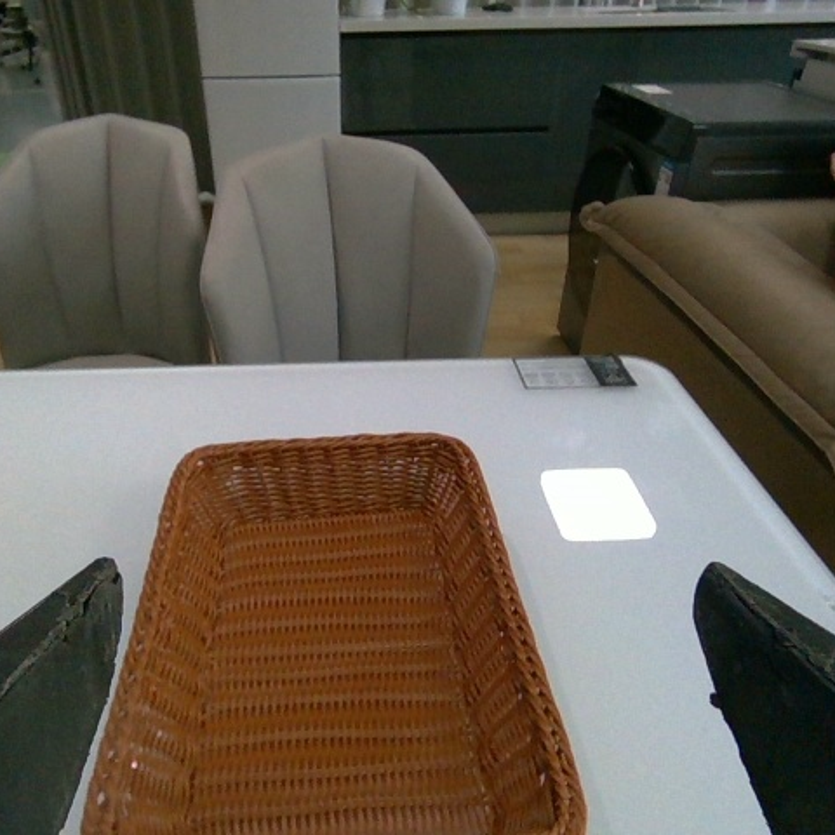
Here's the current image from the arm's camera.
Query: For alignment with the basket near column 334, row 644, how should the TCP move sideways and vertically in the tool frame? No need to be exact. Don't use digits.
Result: Left: two centimetres / down: thirty centimetres.
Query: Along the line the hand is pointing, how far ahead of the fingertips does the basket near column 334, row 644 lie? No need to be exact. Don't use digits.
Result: Twenty-seven centimetres.
